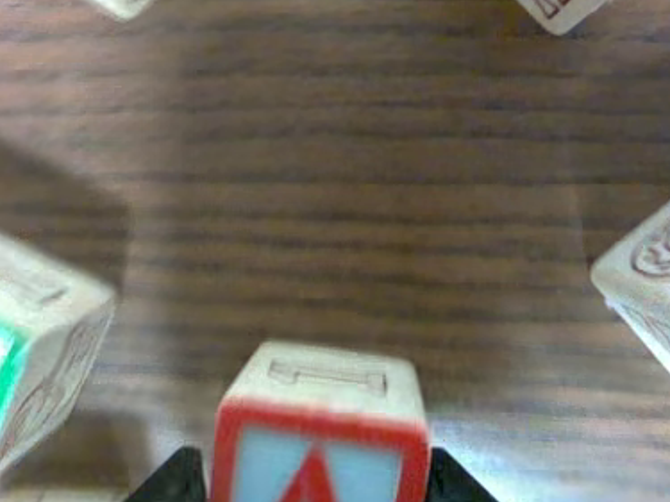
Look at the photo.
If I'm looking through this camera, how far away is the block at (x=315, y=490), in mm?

About 76 millimetres

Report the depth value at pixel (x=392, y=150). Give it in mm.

About 102 millimetres

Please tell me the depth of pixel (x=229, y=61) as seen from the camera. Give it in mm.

About 102 millimetres

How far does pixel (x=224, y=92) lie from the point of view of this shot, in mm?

About 103 millimetres

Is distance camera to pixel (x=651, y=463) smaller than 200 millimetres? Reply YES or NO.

YES

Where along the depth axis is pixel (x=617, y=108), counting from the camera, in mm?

About 100 millimetres

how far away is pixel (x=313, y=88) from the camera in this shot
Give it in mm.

About 102 millimetres

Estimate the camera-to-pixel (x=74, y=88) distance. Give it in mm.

About 104 millimetres

